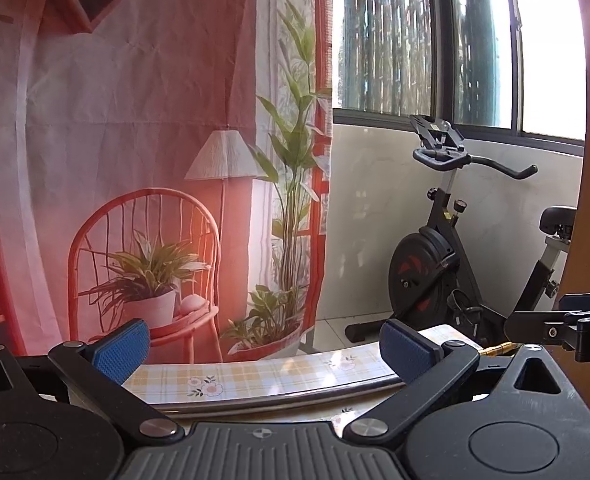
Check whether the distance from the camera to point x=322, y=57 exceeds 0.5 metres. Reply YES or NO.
YES
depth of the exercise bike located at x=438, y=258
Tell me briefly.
Looks like 1.400 metres.
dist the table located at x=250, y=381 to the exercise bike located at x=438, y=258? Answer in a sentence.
I'd say 1.042 metres.
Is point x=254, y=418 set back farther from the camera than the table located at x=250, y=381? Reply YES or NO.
NO
